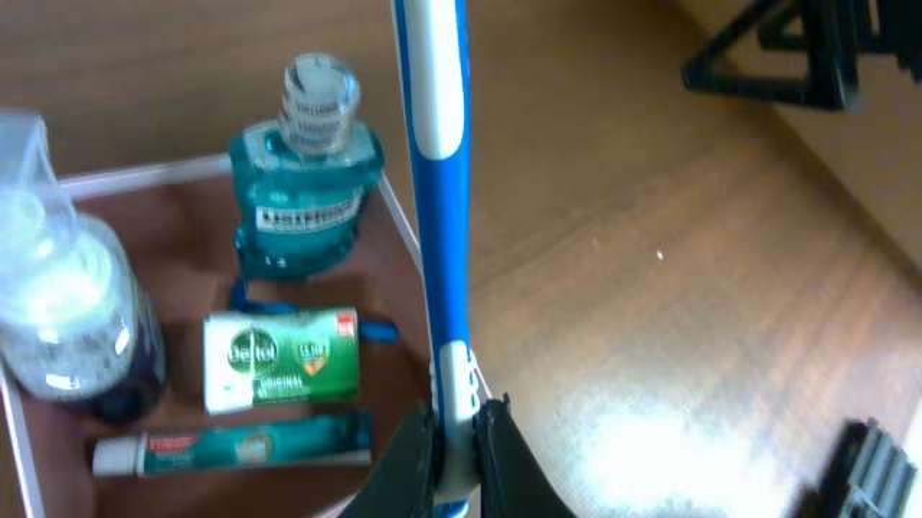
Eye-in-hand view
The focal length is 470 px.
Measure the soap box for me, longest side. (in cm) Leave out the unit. 8.6
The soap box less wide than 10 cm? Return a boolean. true
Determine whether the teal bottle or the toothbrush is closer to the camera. toothbrush
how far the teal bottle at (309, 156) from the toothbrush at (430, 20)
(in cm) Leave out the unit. 17.0
